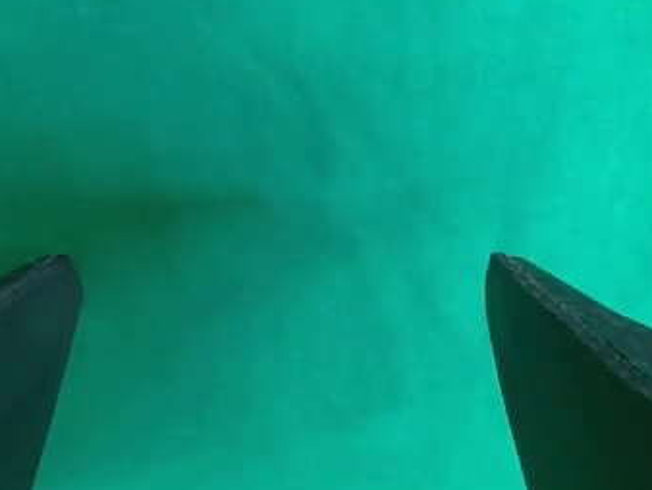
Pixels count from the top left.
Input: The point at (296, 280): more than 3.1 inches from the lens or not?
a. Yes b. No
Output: a.
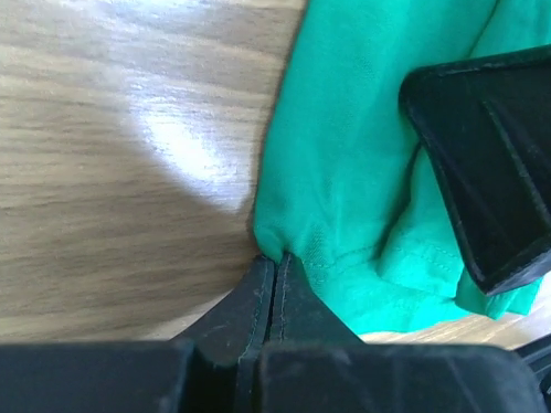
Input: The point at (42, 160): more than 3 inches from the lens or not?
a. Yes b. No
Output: a.
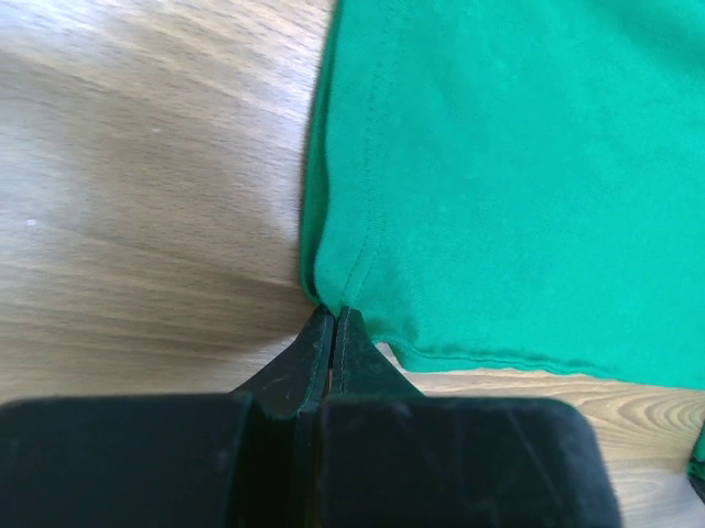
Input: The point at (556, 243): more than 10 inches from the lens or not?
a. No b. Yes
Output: a.
